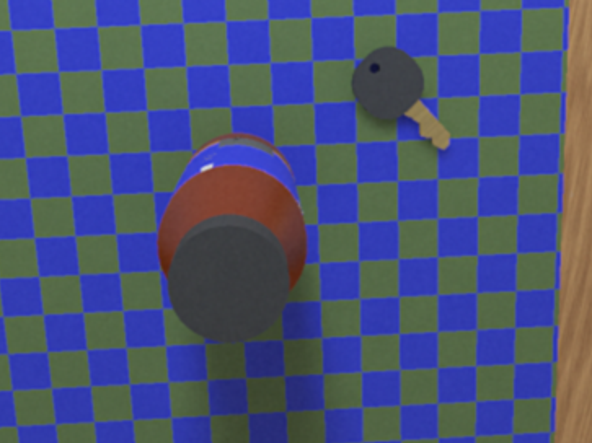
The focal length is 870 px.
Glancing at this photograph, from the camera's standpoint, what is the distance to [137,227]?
0.336 meters

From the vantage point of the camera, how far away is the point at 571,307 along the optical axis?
1.154ft

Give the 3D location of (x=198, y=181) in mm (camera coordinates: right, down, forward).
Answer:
(-27, -11, 245)

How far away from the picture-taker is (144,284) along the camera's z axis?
34.1cm

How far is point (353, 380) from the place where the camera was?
35.4cm

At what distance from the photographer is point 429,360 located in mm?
354

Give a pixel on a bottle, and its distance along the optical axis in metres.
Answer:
(232, 238), 0.211 metres

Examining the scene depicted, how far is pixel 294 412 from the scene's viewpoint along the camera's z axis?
1.169ft

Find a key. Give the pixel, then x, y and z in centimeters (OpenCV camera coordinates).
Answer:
[397, 92], at (3.8, -4.8, 32.5)

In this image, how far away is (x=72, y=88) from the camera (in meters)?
0.323

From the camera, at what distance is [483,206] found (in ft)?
1.116
